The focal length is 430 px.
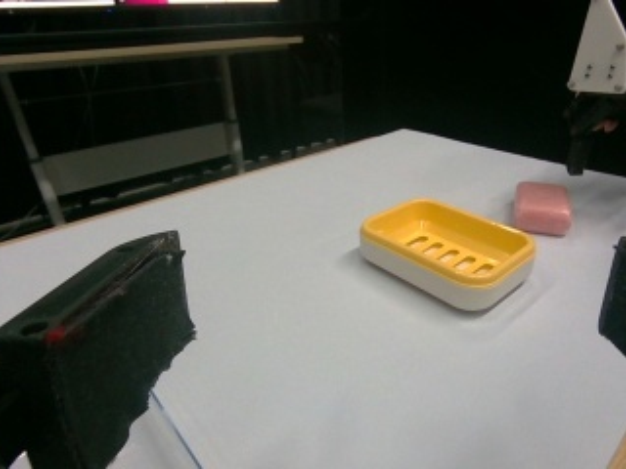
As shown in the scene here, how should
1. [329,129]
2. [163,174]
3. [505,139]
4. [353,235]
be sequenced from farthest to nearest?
[329,129] → [163,174] → [505,139] → [353,235]

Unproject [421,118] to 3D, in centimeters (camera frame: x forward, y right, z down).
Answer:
(114.4, 30.0, -32.0)

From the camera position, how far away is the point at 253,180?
583 mm

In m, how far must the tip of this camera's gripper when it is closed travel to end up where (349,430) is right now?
0.153

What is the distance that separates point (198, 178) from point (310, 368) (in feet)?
7.184

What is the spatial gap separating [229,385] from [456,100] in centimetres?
92.4

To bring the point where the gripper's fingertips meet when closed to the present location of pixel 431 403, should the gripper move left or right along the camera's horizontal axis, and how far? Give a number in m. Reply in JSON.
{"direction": "right", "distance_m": 0.048}

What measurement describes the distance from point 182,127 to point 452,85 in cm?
147.7

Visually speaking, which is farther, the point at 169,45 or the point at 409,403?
the point at 169,45

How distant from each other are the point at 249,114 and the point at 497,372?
227.4cm

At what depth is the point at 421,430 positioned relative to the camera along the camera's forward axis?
22.4 cm

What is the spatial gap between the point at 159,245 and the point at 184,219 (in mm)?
410

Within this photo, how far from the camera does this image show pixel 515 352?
0.268 metres

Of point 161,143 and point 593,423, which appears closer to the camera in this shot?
point 593,423

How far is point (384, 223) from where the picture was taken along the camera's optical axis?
0.381 m

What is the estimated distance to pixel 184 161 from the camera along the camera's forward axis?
6.247ft

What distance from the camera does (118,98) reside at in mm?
1897

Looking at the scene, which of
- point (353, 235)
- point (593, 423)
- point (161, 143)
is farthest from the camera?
point (161, 143)

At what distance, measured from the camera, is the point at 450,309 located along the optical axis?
312mm

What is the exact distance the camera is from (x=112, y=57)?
1.186 metres

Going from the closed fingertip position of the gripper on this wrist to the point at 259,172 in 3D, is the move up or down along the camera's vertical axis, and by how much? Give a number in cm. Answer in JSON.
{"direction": "up", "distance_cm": 9.4}

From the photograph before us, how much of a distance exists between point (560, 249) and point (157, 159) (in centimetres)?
174.1

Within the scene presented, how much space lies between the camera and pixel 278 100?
95.29 inches

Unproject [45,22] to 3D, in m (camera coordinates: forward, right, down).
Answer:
(1.541, -0.908, -0.727)

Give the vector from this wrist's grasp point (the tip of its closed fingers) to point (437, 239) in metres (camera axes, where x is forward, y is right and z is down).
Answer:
(0.276, 0.096, -0.003)

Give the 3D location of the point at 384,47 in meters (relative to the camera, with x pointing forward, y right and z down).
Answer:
(1.250, 0.215, -0.558)

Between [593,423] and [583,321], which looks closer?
[593,423]
